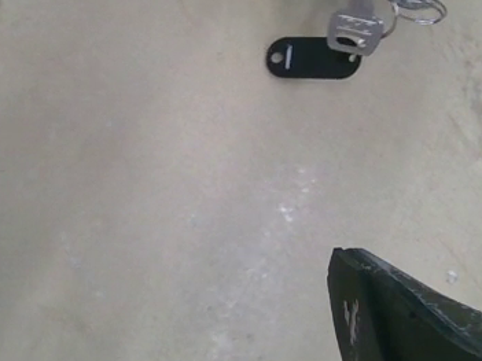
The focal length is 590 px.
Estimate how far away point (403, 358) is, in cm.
10.1
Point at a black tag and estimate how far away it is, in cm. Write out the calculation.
Pixel: (301, 56)
Opposite edges: (265, 58), (360, 58)
Size in the image = 360 - 265 = 95 px
True size ≈ 5.3 cm
Distance = focal length * true size / size in the image = 590 * 5.3 / 95 = 32.9 cm
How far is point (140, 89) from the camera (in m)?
0.28
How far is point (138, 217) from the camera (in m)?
0.27
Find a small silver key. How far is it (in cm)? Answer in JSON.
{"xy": [354, 22], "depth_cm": 28.0}
